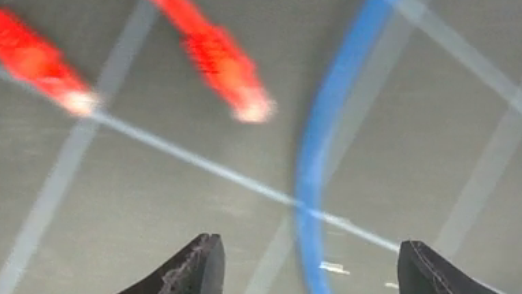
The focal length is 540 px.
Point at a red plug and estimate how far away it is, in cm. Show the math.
Location: (30, 59)
Edges: (21, 78), (48, 43)
Span in pixels = sqrt((48 - 21)^2 + (78 - 43)^2) = 44 px
Actual span ≈ 1.5 cm
Distance = focal length * actual span / span in pixels = 540 * 1.5 / 44 = 18.4 cm
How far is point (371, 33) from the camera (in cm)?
24.3
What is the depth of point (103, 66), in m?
0.19
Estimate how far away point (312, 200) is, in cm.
25.8
